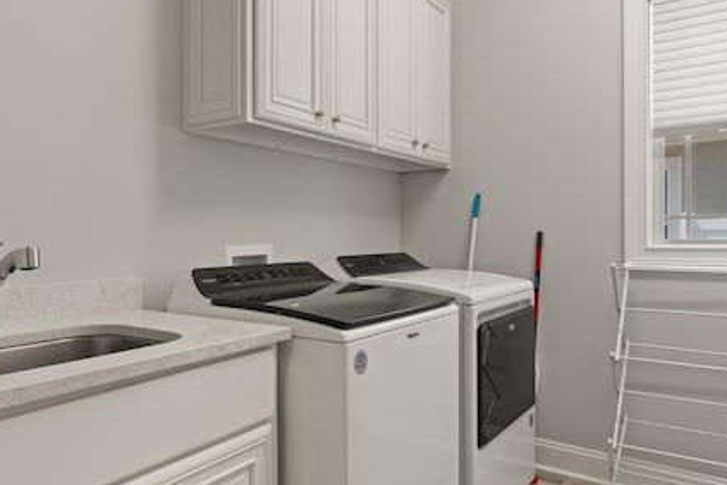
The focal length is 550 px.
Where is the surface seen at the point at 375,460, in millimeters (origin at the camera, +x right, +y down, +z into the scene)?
(29, 562, 1432)

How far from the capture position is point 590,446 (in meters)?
2.52

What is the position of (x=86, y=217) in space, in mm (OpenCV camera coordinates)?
(-809, -73, 1568)

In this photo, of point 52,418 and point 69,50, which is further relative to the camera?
point 69,50

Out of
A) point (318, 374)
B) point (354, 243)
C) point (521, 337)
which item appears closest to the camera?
point (318, 374)

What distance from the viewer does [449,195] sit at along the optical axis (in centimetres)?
287

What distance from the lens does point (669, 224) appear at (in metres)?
2.44

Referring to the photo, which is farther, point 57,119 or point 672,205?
point 672,205

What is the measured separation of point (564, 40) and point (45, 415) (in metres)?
2.51

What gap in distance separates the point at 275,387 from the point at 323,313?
0.22 meters

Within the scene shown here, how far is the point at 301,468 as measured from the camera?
4.60 feet

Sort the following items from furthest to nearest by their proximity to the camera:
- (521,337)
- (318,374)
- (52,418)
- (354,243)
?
(354,243)
(521,337)
(318,374)
(52,418)

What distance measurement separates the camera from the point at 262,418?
4.43 ft

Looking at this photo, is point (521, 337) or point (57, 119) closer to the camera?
point (57, 119)

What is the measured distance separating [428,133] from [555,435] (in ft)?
5.03

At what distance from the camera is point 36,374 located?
3.02 feet

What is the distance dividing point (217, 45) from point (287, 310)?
897mm

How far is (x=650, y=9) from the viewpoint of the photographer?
2.42 meters

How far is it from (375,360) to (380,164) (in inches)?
58.4

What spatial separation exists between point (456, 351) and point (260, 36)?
119cm

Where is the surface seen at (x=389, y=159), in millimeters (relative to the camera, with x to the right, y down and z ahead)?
(119, -397, 2615)

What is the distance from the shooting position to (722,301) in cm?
225

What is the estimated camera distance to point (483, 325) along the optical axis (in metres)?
1.94
